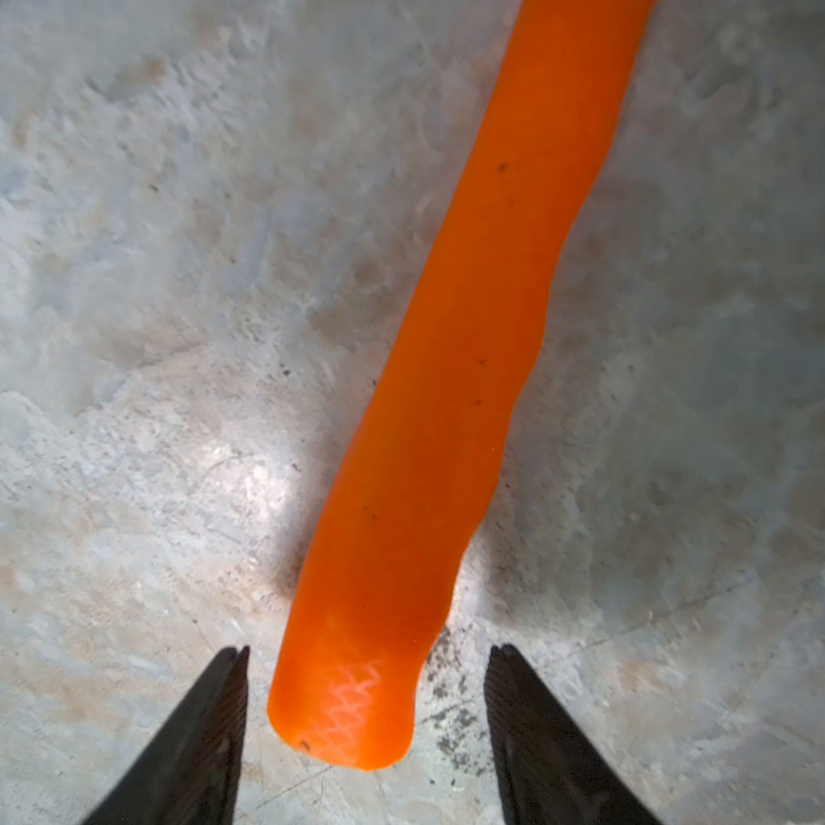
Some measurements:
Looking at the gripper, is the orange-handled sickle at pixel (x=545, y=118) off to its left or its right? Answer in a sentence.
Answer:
Measured against the claw, the orange-handled sickle at pixel (x=545, y=118) lies right.
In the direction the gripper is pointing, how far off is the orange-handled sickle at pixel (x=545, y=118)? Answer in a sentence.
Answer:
The approach depth from the fingertips to the orange-handled sickle at pixel (x=545, y=118) is about 1.3 cm.
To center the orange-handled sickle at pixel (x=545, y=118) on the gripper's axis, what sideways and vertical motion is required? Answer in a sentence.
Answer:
To line the gripper up with the orange-handled sickle at pixel (x=545, y=118) in its own frame, it should move 2.6 cm right and 9.3 cm up.
